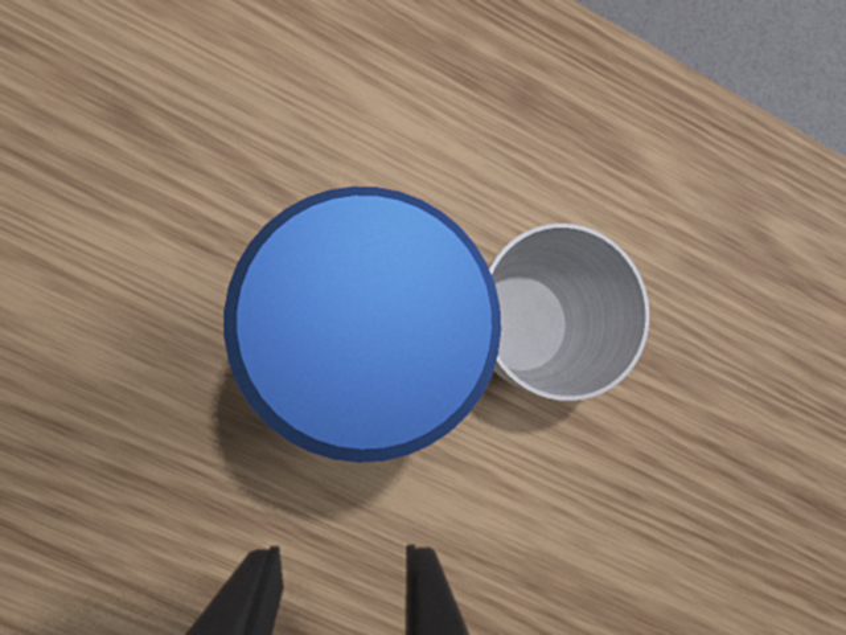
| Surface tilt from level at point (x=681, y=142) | 0° |
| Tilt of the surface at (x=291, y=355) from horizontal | 0° |
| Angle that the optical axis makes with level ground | 79° |
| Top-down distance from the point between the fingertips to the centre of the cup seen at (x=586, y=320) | 100 mm |
